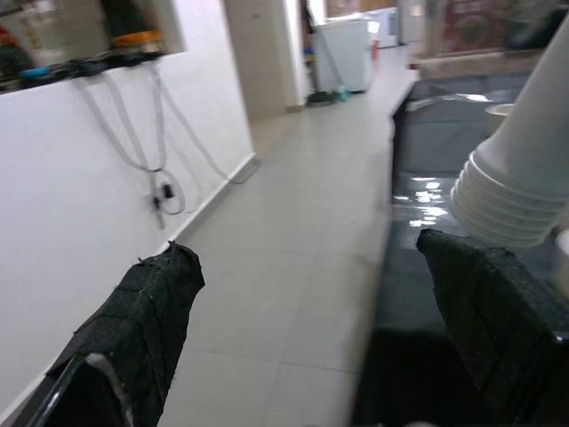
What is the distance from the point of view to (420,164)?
0.446m

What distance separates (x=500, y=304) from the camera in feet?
0.232

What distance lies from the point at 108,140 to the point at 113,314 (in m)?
1.288

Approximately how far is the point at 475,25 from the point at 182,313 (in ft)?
3.939

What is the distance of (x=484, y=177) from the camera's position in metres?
0.238

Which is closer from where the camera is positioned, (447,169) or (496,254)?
(496,254)

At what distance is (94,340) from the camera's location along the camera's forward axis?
6.1 centimetres

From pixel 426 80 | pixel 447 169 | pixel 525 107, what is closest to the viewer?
pixel 525 107

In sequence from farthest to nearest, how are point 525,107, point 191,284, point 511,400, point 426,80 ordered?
point 426,80
point 525,107
point 191,284
point 511,400

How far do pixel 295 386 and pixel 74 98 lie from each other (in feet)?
3.404

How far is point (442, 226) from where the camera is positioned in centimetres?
31.6

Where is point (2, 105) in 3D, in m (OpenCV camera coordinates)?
(-0.708, -0.272, 0.889)

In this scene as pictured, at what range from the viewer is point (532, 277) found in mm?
70

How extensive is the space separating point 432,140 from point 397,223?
0.229m

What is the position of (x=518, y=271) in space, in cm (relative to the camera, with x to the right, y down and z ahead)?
(4.6, 1.1, 7.2)

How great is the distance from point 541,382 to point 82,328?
0.082 m

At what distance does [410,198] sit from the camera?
14.79 inches

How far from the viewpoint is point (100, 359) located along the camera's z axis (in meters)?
0.059

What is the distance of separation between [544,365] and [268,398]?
967 mm

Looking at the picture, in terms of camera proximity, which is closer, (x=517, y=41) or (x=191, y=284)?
(x=191, y=284)

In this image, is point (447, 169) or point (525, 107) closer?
point (525, 107)

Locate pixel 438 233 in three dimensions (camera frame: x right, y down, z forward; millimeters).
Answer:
(40, 5, 97)

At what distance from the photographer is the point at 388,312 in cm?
24.4
